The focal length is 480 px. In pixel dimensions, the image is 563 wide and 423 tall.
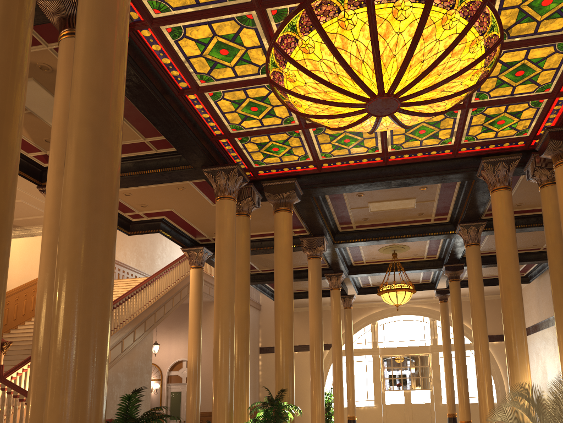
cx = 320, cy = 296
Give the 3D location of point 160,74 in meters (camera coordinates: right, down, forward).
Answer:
(-2.09, -2.87, 6.18)

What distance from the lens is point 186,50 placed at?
5855 millimetres

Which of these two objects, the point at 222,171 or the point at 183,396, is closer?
the point at 222,171

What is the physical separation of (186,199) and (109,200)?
749 centimetres

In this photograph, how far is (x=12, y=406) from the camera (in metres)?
9.43

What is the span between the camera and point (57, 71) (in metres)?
4.39

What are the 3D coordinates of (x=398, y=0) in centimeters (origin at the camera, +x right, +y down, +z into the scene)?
(78, -305, 493)

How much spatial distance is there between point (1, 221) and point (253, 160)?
580 centimetres

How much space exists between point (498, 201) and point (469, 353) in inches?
643

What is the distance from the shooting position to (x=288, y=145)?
323 inches

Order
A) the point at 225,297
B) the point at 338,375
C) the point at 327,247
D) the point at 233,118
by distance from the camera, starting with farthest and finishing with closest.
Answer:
the point at 338,375 > the point at 327,247 > the point at 225,297 > the point at 233,118

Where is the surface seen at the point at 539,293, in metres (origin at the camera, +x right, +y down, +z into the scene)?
(8.72, -0.12, 18.96)

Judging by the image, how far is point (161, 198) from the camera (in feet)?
33.7

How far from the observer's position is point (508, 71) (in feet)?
21.2

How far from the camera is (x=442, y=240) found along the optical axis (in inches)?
550

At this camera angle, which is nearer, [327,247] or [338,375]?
[327,247]

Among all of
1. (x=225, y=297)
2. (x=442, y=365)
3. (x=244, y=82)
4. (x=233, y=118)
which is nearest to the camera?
(x=244, y=82)

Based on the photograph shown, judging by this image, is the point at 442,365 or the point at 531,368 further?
the point at 442,365

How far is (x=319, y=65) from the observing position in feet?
18.5

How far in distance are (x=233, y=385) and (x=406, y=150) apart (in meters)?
5.03

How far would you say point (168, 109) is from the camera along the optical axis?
6.59 meters

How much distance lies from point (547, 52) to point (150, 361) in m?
12.3

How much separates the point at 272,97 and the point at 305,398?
764 inches
